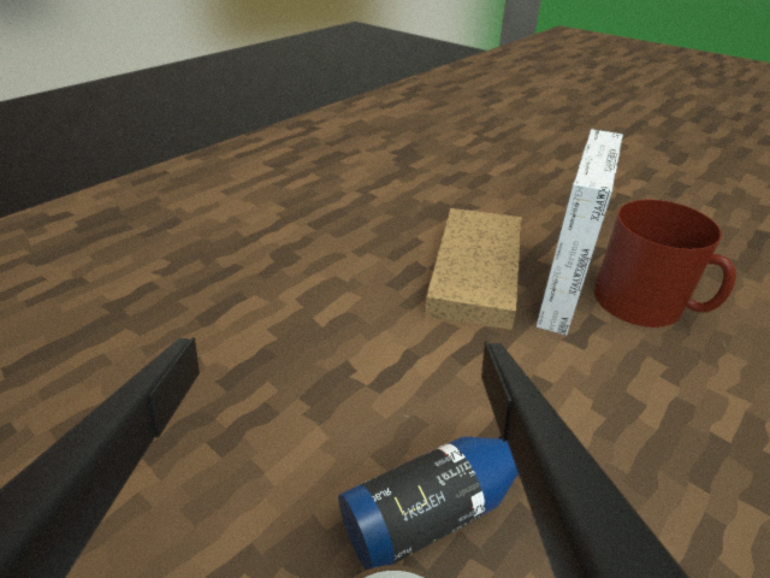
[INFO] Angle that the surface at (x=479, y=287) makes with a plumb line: 90°
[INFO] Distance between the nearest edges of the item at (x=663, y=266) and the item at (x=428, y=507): 0.216 m
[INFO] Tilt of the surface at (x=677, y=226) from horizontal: 89°
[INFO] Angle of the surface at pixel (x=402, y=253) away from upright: 90°
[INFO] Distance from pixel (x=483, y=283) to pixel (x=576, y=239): 0.114 m
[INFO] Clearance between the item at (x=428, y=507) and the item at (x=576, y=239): 0.156 m
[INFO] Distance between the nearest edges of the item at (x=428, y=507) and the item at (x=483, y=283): 0.144 m
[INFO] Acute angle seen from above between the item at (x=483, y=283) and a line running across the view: 77°
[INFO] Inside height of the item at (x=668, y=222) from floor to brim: 0.094 m
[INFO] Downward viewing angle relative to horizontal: 39°
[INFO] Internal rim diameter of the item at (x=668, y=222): 0.090 m
